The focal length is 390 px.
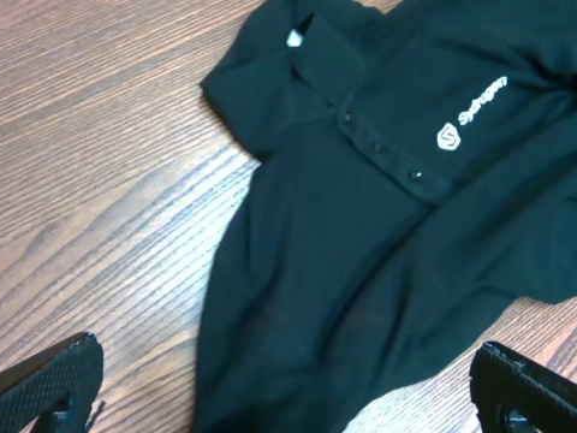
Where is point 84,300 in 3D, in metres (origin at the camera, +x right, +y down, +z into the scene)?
(-0.145, 0.059, 0.277)

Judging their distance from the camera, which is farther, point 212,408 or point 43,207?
point 43,207

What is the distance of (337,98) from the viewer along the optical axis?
0.330 metres

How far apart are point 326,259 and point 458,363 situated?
12.9 cm

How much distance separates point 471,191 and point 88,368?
0.304m

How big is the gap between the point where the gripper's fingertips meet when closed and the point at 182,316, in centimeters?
20.5

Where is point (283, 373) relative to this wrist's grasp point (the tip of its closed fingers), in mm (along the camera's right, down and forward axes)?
(-3, 73, 170)

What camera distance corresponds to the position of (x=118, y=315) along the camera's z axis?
27.6 centimetres

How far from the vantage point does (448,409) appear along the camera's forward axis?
287 millimetres

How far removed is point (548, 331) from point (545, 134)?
0.540ft

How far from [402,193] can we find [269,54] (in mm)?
159

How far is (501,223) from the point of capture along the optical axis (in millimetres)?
309

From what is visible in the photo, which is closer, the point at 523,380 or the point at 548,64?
the point at 523,380

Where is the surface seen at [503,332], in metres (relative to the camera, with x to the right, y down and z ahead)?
(0.170, 0.092, 0.307)

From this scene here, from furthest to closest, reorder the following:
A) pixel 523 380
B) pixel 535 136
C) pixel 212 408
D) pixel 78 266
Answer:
pixel 535 136 → pixel 78 266 → pixel 212 408 → pixel 523 380

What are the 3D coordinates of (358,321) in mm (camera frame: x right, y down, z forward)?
(51, 76, 282)

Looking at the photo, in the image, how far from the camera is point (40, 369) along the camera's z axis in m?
0.072

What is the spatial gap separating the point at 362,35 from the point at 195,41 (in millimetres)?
149

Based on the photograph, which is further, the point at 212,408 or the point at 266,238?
the point at 266,238

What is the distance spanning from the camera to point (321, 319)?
0.927ft

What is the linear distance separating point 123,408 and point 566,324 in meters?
0.345

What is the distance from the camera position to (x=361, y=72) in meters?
0.337

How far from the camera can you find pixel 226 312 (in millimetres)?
274

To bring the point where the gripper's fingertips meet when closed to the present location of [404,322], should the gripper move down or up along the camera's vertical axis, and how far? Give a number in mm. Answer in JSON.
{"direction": "down", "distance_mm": 44}

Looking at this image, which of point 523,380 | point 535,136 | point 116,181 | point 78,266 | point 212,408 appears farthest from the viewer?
point 535,136

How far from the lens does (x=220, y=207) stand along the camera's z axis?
1.005 ft

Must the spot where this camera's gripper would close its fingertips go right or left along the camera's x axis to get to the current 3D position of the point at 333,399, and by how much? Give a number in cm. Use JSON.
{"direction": "right", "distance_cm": 3.1}
